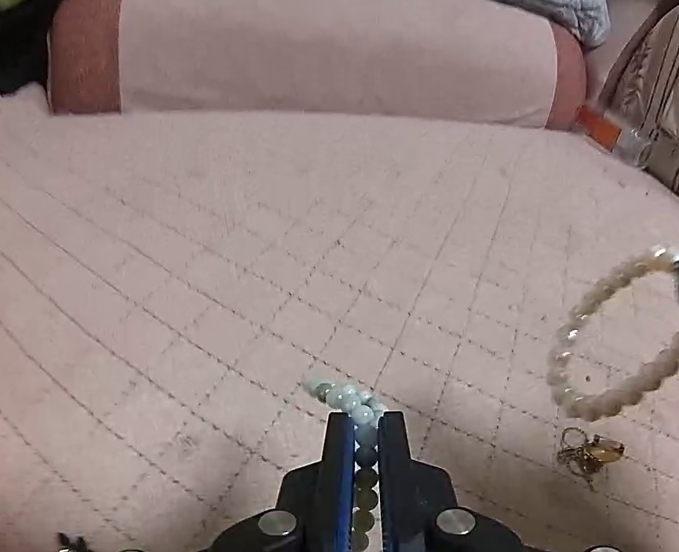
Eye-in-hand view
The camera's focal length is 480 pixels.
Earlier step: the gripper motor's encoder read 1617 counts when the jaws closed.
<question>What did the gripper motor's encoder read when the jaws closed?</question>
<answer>1617 counts</answer>
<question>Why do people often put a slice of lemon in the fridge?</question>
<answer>A slice of lemon can help freshen the smell inside the fridge.</answer>
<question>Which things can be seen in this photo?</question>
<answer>A black gripper, a pale green bead bracelet, a cream bead bracelet, a small gold trinket, a pink bolster and a quilted pink cover are in view.</answer>
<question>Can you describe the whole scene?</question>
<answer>A black two-jawed gripper holds a strand of pale green and darker beads above a pink quilted surface. A cream beaded bracelet and a small gold-coloured trinket lie to the right. A pink bolster with darker ends stretches across the back.</answer>
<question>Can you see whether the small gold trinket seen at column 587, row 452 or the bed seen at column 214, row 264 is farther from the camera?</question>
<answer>the bed</answer>
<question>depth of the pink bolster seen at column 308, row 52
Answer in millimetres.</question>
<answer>550 millimetres</answer>
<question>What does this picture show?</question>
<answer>It shows a gripper picking up a beaded bracelet from a pink quilted surface with other jewellery nearby.</answer>
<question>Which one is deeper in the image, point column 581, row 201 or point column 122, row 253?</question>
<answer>point column 581, row 201</answer>
